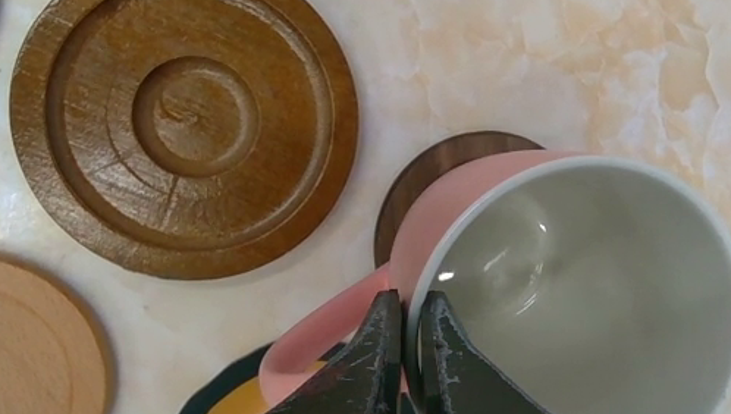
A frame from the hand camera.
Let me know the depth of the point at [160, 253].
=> about 22.2cm
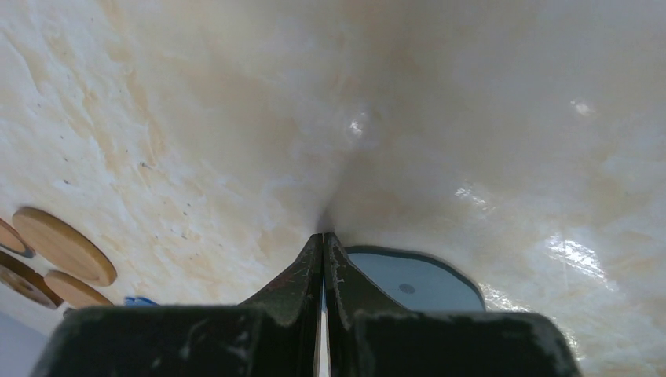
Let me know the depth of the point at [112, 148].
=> about 16.5cm
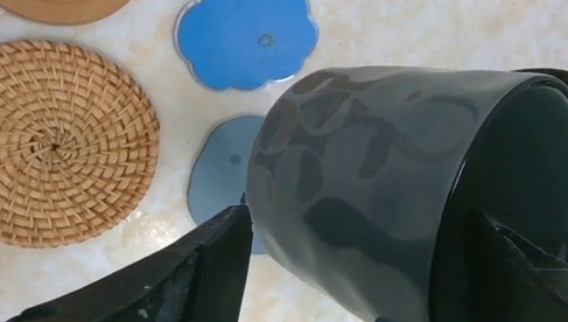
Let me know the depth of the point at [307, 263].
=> about 15.7cm
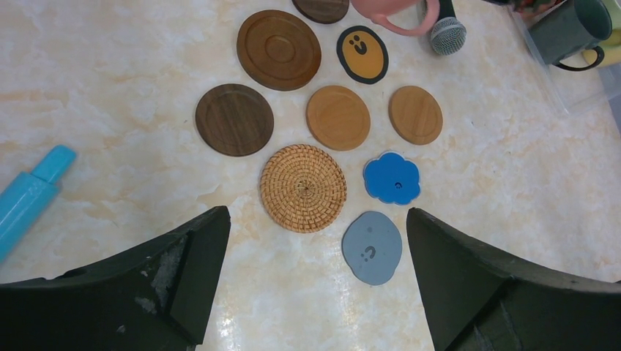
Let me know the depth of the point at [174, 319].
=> about 9.4cm
